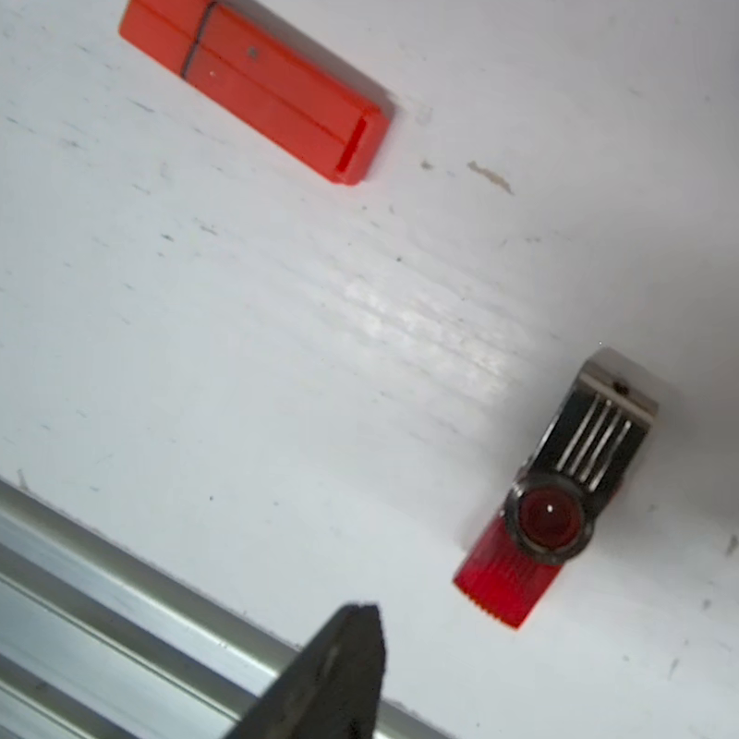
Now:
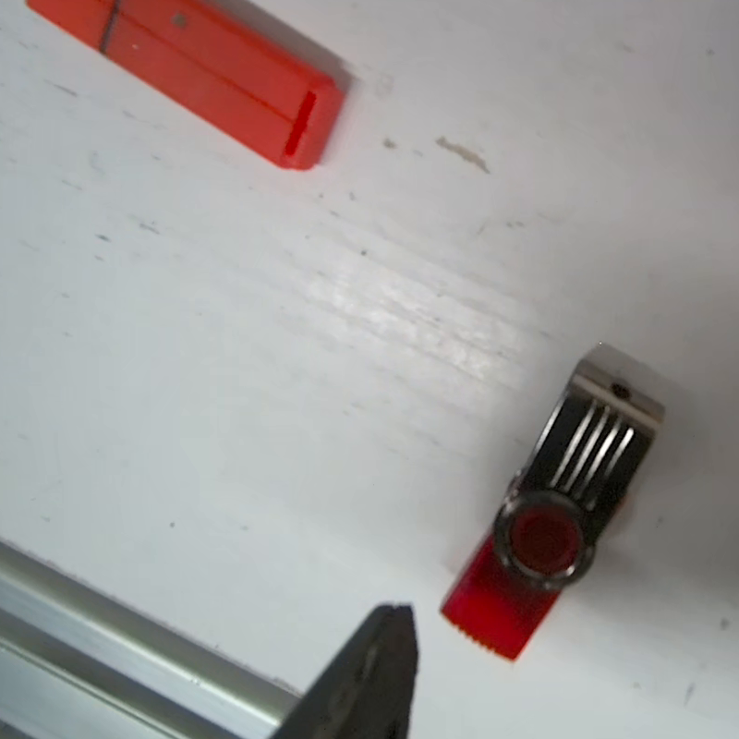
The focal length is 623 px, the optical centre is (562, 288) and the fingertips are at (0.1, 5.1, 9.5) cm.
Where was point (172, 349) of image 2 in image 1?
[222, 339]
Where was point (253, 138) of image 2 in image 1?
[309, 155]
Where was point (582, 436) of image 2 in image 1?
[585, 427]
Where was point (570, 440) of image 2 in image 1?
[575, 430]
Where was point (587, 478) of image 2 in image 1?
[589, 464]
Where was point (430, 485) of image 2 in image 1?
[447, 468]
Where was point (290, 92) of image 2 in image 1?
[344, 118]
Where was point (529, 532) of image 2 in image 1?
[536, 511]
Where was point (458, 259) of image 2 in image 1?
[482, 268]
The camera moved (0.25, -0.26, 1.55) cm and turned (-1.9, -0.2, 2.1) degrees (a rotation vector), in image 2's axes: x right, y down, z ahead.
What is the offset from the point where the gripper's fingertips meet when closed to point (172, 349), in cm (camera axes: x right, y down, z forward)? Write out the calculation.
Match in image 1: (222, 339)
Lens distortion: small
With the camera's turn undone = (222, 339) rotated by (1.9, 0.2, -2.1) degrees = (227, 330)
Parallax in x = 227 - 172 = 55 px
Pixels from centre = 227 - 562 = -335 px
Depth = (focal length * move right - pixels from centre * move ahead) / parallax = (623 * 0.25 - (-335) * 1.55) / 55 = (155.75 - (-519.25)) / 55 = 675 / 55 = 12.3 cm
Right of the camera = (x - centre x) * depth / focal length = (172 - 562) * 12.3 / 623 = -7.7 cm
Down from the camera = (y - centre y) * depth / focal length = (349 - 288) * 12.3 / 623 = 1.2 cm
From the fingertips = (right, down, depth) - fingertips = (-7.7, 1.2, 12.3) - (0.1, 5.1, 9.5) = (-7.8, -3.9, 2.8) cm
Between the fingers? no
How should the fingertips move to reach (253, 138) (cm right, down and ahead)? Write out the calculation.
Match in image 1: (309, 155)
Lens distortion: small
With the camera's turn undone = (309, 155) rotated by (1.9, 0.2, -2.1) degrees = (305, 143)
Parallax in x = 305 - 253 = 52 px
Pixels from centre = 305 - 562 = -257 px
Depth = (focal length * move right - pixels from centre * move ahead) / parallax = (623 * 0.25 - (-257) * 1.55) / 52 = (155.75 - (-398.35)) / 52 = 554.1 / 52 = 10.7 cm
Right of the camera ~ -5.3 cm
Down from the camera ~ -2.4 cm
From the fingertips = (right, down, depth) - fingertips = (-5.3, -2.4, 10.7) - (0.1, 5.1, 9.5) = (-5.4, -7.5, 1.2) cm
Between the fingers? no
